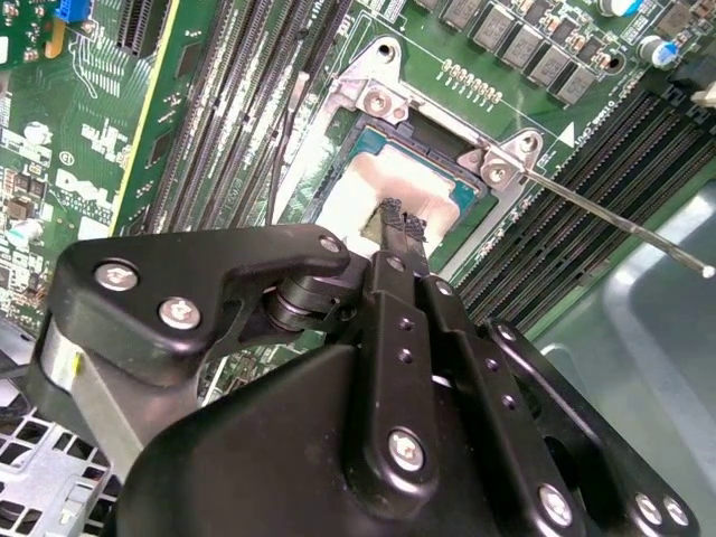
the spot at pixel (336,102) depth value (cm): 14.2
farther one between the spot at pixel (231,39) and the spot at pixel (472,305): spot at pixel (472,305)
closer to camera (the spot at pixel (162,216) vs the spot at pixel (194,357)): spot at pixel (194,357)
the spot at pixel (194,357) to the spot at pixel (60,365) straight line (cm): 2.3
the spot at pixel (582,284) to the spot at pixel (162,216) dist (cm): 16.6
the spot at pixel (472,305) to the spot at pixel (336,102) dist (cm): 9.8
distance camera to the spot at pixel (582,284) (cm): 17.7
the spot at pixel (60,365) z distance from camera (cm): 7.1
